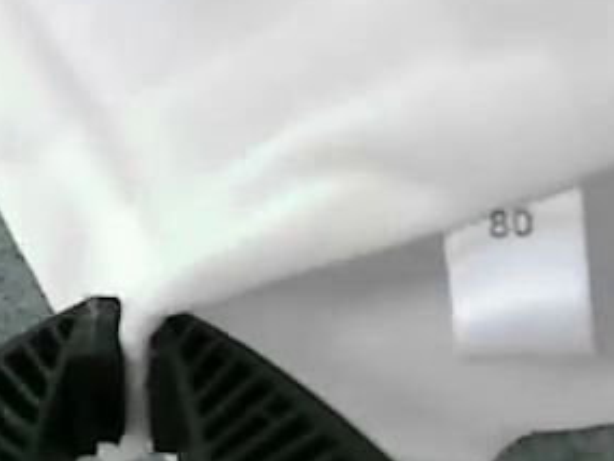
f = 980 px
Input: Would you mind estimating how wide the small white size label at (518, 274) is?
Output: about 0.6 inches
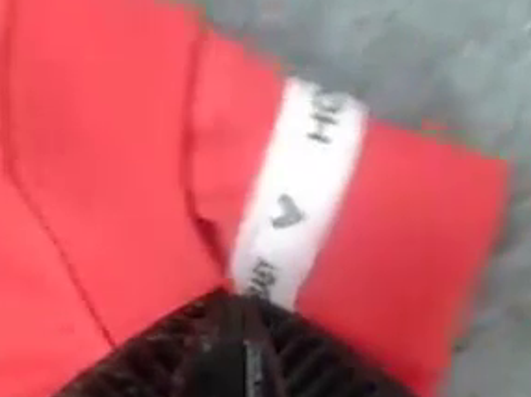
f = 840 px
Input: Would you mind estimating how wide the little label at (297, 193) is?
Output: about 0.5 inches
